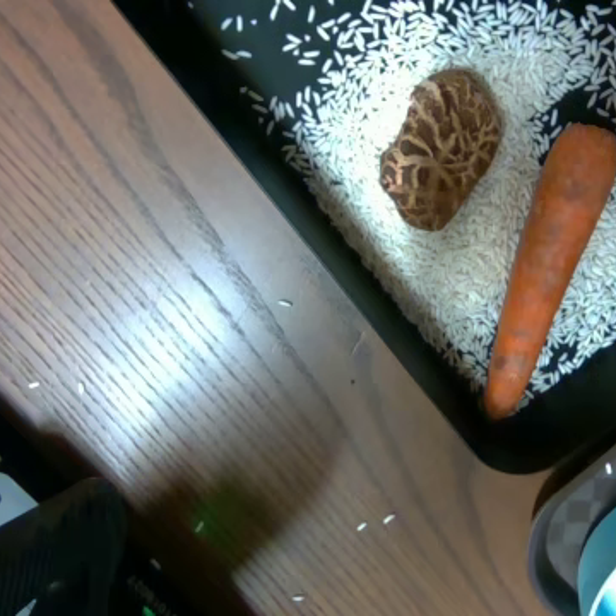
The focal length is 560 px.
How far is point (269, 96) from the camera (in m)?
0.235
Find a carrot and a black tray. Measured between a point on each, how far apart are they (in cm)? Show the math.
Carrot: pixel (580, 163), depth ≈ 21.5 cm
Black tray: pixel (577, 418), depth ≈ 25.0 cm
Gap in the image plane ≈ 10.6 cm
Depth gap = 25.0 − 21.5 = 3.5 cm
Distance = √(gap in the image plane² + depth gap²) = √(10.6² + 3.5²) = 11.2 cm
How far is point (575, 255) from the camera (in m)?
0.229
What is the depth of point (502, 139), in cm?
23.9
